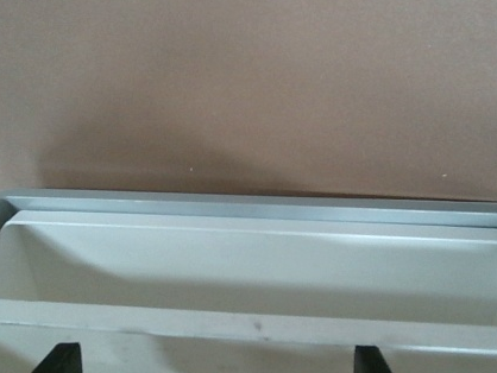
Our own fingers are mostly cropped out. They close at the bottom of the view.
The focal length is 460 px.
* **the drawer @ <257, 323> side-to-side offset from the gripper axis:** right 0.5 inches
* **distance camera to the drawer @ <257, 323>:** 6.2 inches
